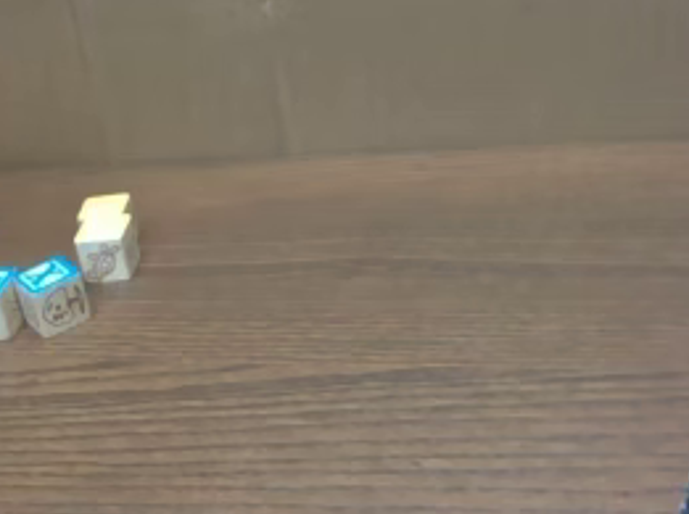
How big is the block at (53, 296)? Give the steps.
Physical span ≈ 3.8 cm
Endpoints: (40, 265), (66, 328)
Apparent span = √((66 - 40)² + (328 - 265)²) = 68 px
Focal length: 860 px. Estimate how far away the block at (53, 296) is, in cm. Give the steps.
Depth = focal length × physical span / apparent span = 860 × 3.8 / 68 = 48.1 cm
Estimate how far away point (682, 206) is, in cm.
49.9
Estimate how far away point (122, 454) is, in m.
0.38
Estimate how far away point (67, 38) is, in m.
0.66
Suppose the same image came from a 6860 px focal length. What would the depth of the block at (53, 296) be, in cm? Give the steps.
Depth = focal length × physical span / apparent span = 6860 × 3.8 / 68 = 383.4 cm
